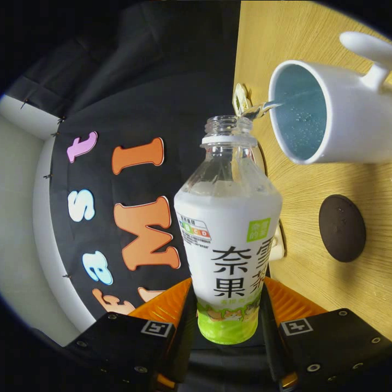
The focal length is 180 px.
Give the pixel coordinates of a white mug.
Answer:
[354, 119]

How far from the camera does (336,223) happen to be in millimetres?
190

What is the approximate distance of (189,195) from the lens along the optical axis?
0.084 metres

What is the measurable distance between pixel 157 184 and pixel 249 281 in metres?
0.743

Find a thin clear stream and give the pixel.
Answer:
(259, 111)

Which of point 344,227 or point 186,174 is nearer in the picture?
point 344,227

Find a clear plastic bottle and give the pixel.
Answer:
(229, 218)

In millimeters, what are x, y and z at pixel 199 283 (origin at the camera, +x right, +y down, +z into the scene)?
(0, 63, 101)

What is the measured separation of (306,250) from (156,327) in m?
0.339

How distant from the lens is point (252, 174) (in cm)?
8.5

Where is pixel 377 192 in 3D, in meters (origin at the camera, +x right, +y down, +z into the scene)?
(0.180, -0.007, 0.110)

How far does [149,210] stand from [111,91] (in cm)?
107.1

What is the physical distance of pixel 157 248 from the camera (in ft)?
2.489

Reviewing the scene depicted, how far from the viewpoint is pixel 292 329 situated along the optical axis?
5.2cm

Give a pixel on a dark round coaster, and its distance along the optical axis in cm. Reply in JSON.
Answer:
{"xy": [341, 228], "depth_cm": 17.7}

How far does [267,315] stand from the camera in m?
0.076

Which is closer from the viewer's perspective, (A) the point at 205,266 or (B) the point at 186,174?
(A) the point at 205,266

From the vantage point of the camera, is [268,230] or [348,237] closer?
[268,230]

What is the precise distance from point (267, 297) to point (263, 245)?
5.4 cm

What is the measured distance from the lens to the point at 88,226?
872 millimetres

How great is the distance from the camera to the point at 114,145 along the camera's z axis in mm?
895
